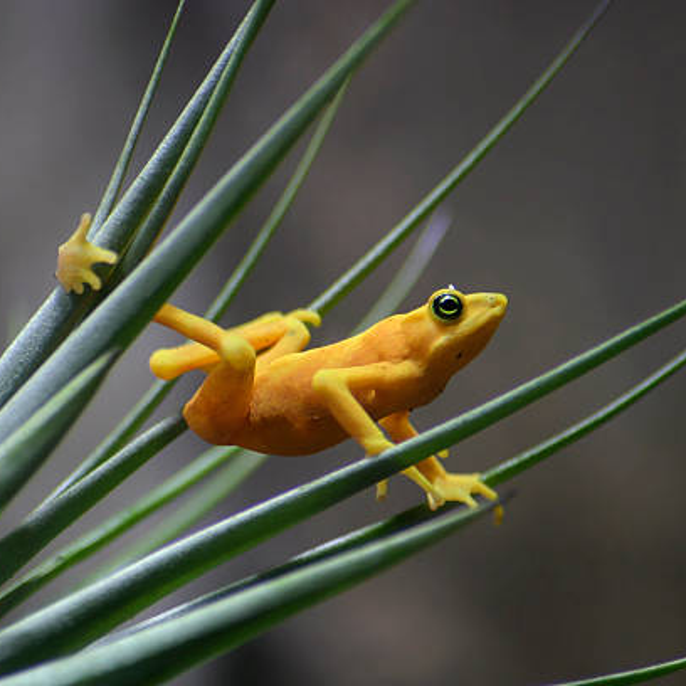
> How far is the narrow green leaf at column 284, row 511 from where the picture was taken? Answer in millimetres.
In camera coordinates, the narrow green leaf at column 284, row 511 has a depth of 134 mm.
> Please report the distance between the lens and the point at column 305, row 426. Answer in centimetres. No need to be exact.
Relative to the camera, the point at column 305, row 426 sits at a depth of 15 cm.
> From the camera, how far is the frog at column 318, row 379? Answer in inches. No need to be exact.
The frog at column 318, row 379 appears at a camera distance of 6 in.
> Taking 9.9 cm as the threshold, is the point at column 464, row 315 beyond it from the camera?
Yes
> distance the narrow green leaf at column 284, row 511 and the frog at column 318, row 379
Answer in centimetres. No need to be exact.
A string stretched from the narrow green leaf at column 284, row 511 to the frog at column 318, row 379 would measure 2 cm.
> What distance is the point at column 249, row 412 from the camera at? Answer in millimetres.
The distance between the lens and the point at column 249, row 412 is 145 mm.
